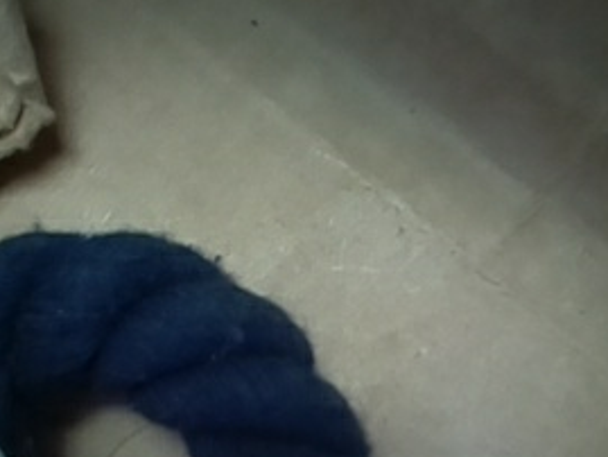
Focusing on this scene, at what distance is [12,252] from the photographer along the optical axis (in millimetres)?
79

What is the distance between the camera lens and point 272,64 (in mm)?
92

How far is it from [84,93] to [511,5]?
50 millimetres

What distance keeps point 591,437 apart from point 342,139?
46 millimetres

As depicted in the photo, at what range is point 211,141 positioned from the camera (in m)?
0.091

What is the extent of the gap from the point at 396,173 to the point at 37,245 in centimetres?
4.1

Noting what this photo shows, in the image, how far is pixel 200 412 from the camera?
77mm

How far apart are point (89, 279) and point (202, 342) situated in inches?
0.53

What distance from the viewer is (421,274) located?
0.087 meters

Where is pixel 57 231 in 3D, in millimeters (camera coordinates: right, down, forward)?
(-29, 0, 88)

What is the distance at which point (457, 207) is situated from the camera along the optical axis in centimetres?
8.8

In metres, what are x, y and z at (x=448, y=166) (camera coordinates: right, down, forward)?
(0.017, -0.007, 0.089)

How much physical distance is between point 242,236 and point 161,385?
2.0cm

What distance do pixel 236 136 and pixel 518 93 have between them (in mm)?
33

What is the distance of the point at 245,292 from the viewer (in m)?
0.084

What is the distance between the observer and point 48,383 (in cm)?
7.8

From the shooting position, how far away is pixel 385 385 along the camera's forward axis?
0.085 meters

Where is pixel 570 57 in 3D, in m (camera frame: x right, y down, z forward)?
(0.029, -0.019, 0.082)
